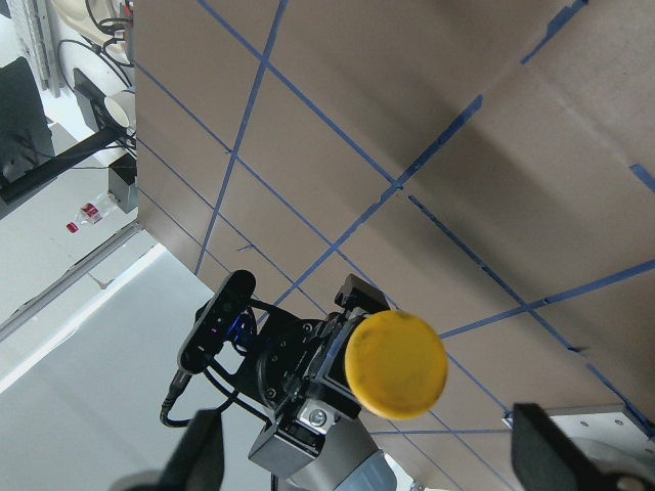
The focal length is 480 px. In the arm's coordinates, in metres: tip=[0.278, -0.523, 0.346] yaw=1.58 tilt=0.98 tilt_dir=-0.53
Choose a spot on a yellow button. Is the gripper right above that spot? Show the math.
Yellow button: at (396, 360)
Spot straight below the gripper: (649, 2)
Error right in the picture ~ -0.003 m
Error up in the picture ~ -0.006 m
Picture right, in the arm's axes = (cos(yaw), sin(yaw)) = (cos(1.58), sin(1.58)) = (-0.009, 1.000)
Picture up, in the arm's axes = (-sin(yaw), cos(yaw)) = (-1.000, -0.009)
Move = error right * picture right + error up * picture up = -0.003 * (-0.009, 1.000) + (-0.006) * (-1.000, -0.009) = (0.006, -0.003) m
Target = tip + move = (0.278, -0.523) + (0.006, -0.003) = (0.284, -0.526) m
Length of the move = sqrt(0.006**2 + (-0.003)**2) = 0.007 m
Lined up (within 0.02 m)? 0.007 < 0.02, so yes
